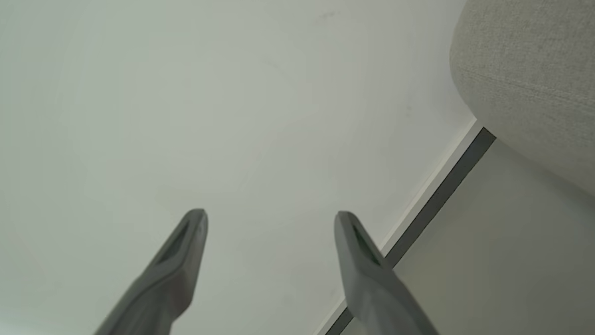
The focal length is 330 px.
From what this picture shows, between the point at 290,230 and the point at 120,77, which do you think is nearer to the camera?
the point at 120,77

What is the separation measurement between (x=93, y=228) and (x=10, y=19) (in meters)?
0.430

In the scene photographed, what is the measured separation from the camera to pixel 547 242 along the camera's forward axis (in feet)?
1.702

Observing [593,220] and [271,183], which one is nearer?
[593,220]

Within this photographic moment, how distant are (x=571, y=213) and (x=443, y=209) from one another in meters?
0.261

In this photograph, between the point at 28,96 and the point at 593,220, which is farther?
the point at 28,96

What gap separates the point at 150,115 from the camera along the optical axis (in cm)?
61.1

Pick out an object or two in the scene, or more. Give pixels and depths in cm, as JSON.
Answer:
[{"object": "seat", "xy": [582, 68], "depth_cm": 22.1}]

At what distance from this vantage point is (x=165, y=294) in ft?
0.241

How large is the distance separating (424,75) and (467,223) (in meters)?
0.310

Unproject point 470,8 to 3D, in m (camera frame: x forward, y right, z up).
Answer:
(0.358, 0.177, 0.164)

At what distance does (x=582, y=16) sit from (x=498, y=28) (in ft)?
0.274

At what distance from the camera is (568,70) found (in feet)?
0.758

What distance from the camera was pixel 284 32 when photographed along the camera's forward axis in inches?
22.75

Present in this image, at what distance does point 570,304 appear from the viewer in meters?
0.452

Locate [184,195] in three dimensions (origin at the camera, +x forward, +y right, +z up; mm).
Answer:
(684, -247, -59)

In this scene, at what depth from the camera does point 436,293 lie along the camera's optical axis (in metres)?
0.671

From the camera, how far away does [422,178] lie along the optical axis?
722 mm
